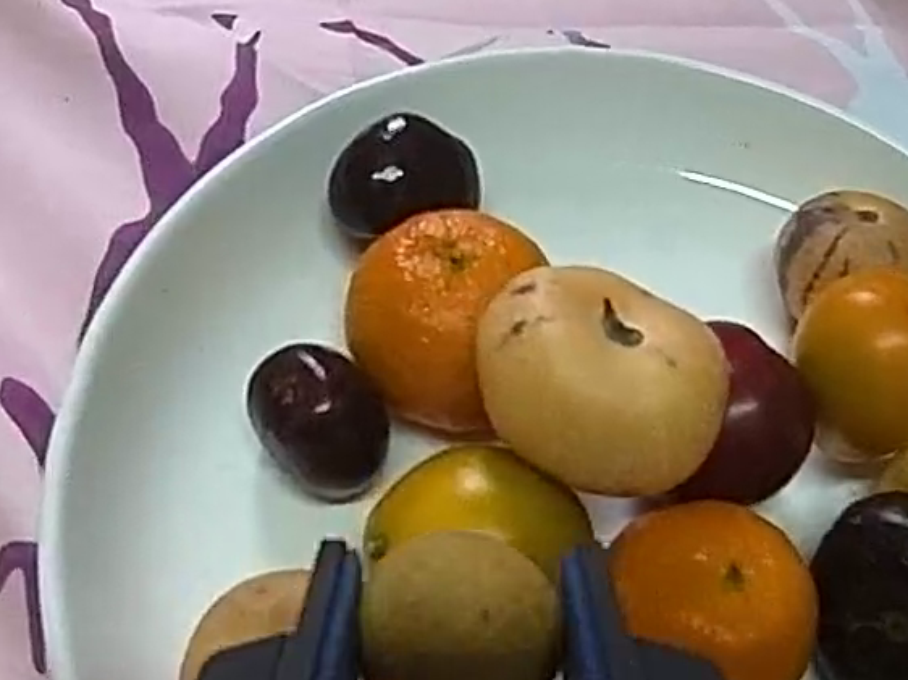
direction to move the small tan round fruit near [462, 643] to reach the white plate near [619, 131], left or right: right
The small tan round fruit near [462, 643], compared to the big tan pear, appears on the left side in the image.
With the white plate near [619, 131] as reference, camera depth of the small tan round fruit near [462, 643]: closer.
The answer for where the small tan round fruit near [462, 643] is vertically in the image relative to the white plate near [619, 131] is down.
